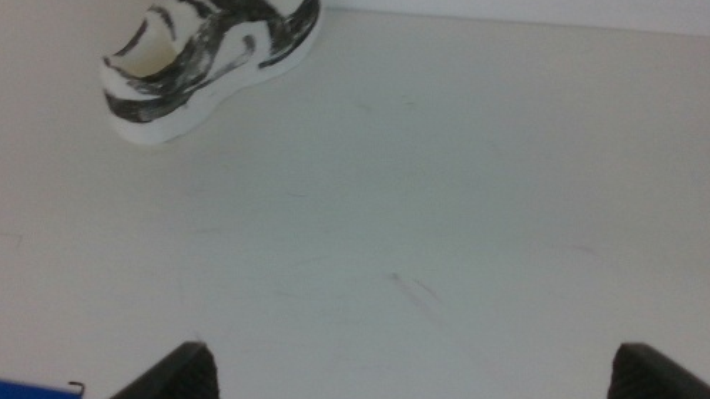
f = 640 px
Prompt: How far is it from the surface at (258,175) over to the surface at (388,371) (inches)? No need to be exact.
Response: 6 inches

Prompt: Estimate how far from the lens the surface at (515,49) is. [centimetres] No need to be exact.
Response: 48 centimetres

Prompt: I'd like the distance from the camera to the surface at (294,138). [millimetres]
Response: 445 millimetres

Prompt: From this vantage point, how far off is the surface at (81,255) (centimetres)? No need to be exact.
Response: 40 centimetres

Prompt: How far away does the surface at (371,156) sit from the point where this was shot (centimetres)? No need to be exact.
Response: 44 centimetres

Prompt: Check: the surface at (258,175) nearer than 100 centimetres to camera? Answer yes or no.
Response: yes

